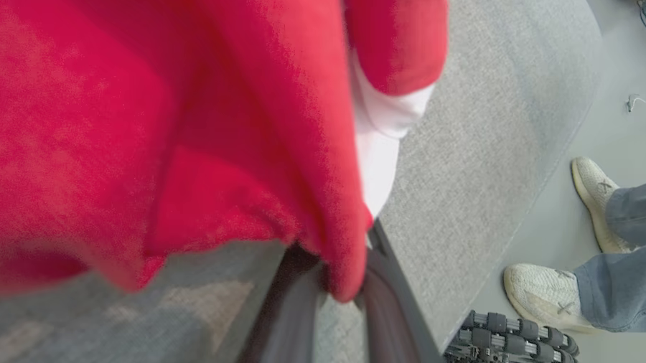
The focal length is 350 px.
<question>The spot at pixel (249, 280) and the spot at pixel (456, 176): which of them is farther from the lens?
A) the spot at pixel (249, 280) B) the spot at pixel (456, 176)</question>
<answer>B) the spot at pixel (456, 176)</answer>
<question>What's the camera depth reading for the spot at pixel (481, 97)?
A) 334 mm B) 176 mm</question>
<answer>B) 176 mm</answer>
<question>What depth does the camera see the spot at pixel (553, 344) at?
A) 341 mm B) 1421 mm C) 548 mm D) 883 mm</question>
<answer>A) 341 mm</answer>
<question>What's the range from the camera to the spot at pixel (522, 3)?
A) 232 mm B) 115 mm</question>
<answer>A) 232 mm</answer>
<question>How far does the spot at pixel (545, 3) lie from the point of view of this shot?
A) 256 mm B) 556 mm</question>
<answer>A) 256 mm</answer>
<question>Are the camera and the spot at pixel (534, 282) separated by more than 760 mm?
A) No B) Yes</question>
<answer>A) No</answer>
